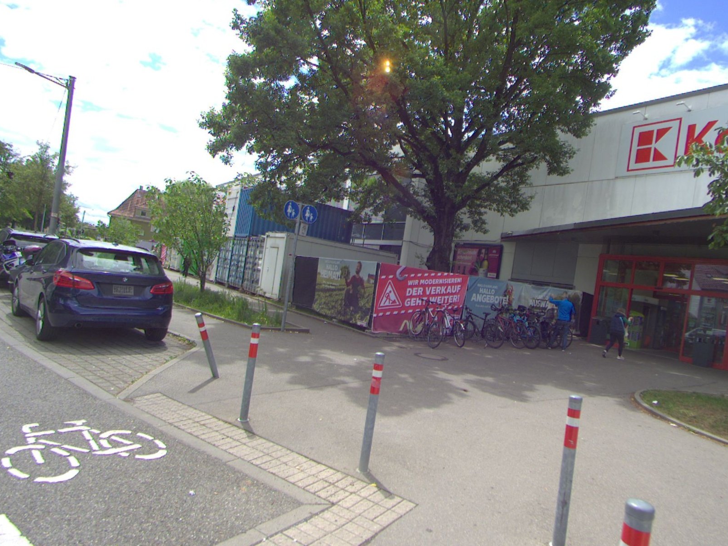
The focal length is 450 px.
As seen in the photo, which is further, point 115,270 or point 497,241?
point 497,241

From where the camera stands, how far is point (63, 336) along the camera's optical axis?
25.1ft

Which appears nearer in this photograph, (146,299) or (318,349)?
(146,299)

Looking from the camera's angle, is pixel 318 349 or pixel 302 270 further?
pixel 302 270

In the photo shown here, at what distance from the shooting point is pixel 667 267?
17.8m

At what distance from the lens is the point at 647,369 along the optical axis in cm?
1201

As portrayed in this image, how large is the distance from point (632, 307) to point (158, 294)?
16864mm

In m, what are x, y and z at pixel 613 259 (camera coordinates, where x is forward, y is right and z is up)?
(17.72, 10.17, 0.56)

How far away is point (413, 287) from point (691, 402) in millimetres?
7427

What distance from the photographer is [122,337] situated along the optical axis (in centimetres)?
814

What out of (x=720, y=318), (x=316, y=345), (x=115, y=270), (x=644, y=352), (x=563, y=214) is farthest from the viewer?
(x=563, y=214)

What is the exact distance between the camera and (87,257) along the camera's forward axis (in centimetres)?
703

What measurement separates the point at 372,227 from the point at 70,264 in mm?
24796

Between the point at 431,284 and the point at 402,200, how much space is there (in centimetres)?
916

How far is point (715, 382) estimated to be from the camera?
1109cm

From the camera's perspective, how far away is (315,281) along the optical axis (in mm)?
15978

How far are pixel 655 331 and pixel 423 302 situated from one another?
12.9 meters

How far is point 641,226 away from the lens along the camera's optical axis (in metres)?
15.2

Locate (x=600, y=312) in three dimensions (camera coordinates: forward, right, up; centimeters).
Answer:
(1996, 1089, -174)

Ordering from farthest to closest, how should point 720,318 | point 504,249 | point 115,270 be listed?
1. point 504,249
2. point 720,318
3. point 115,270

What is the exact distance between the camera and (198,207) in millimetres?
14278

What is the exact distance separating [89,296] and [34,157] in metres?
21.4

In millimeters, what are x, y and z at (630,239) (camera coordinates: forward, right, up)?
(17852, 10955, 1326)
